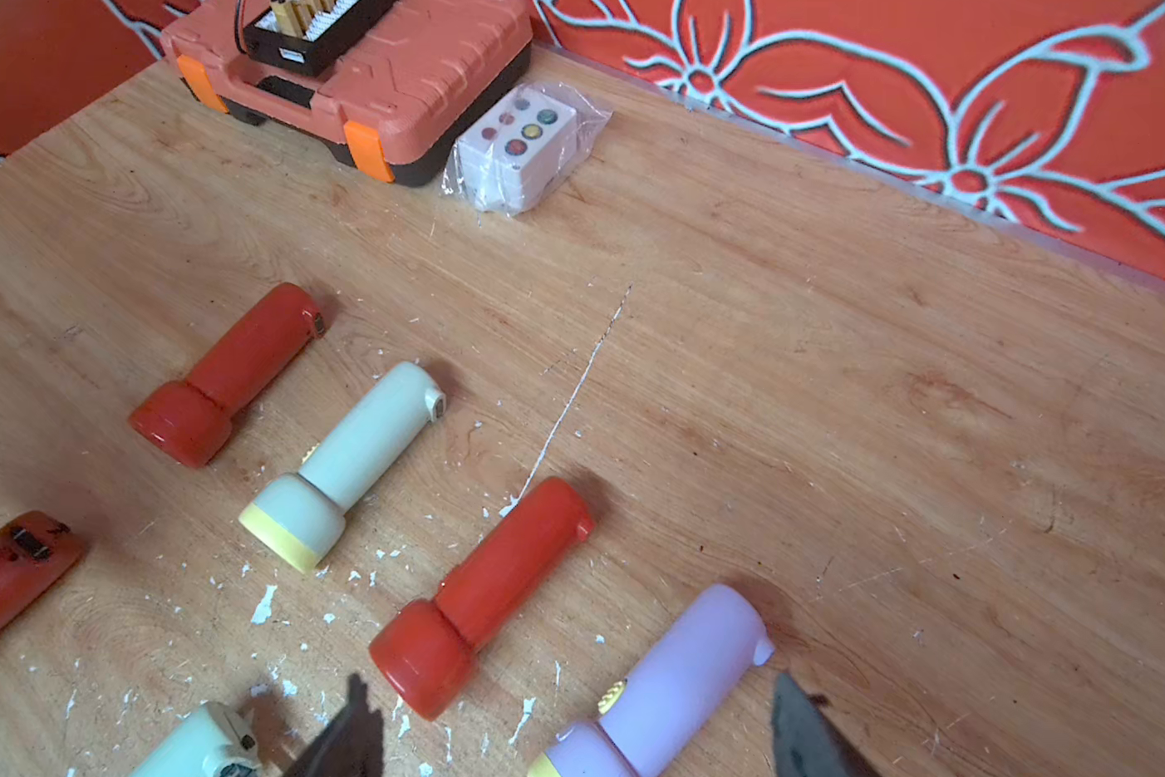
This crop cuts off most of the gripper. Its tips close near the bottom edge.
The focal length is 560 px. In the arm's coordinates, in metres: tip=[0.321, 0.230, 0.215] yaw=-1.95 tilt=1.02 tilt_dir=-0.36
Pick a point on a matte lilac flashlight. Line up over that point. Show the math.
Matte lilac flashlight: pixel (593, 775)
Spot straight below the gripper: (590, 757)
Offset right in the picture ~ 0.000 m
Offset up in the picture ~ -0.006 m
Picture right, in the arm's axes = (cos(yaw), sin(yaw)) = (cos(-1.95), sin(-1.95)) = (-0.370, -0.929)
Picture up, in the arm's axes = (-sin(yaw), cos(yaw)) = (0.929, -0.370)
Move = offset right * picture right + offset up * picture up = 0.000 * (-0.370, -0.929) + (-0.006) * (0.929, -0.370) = (-0.006, 0.002) m
Target = tip + move = (0.321, 0.230) + (-0.006, 0.002) = (0.315, 0.232) m
Length of the move = sqrt((-0.006)**2 + 0.002**2) = 0.006 m
Lined up already (within 0.02 m)? 0.006 < 0.02, so yes
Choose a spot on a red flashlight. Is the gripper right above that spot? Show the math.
Red flashlight: pixel (184, 418)
Spot straight below the gripper: (590, 757)
Offset right in the picture ~ -0.234 m
Offset up in the picture ~ 0.157 m
Picture right, in the arm's axes = (cos(yaw), sin(yaw)) = (cos(-1.95), sin(-1.95)) = (-0.370, -0.929)
Picture up, in the arm's axes = (-sin(yaw), cos(yaw)) = (0.929, -0.370)
Move = offset right * picture right + offset up * picture up = -0.234 * (-0.370, -0.929) + 0.157 * (0.929, -0.370) = (0.232, 0.159) m
Target = tip + move = (0.321, 0.230) + (0.232, 0.159) = (0.553, 0.389) m
Length of the move = sqrt(0.232**2 + 0.159**2) = 0.281 m
Lined up (within 0.02 m)? 0.281 >= 0.02, so no
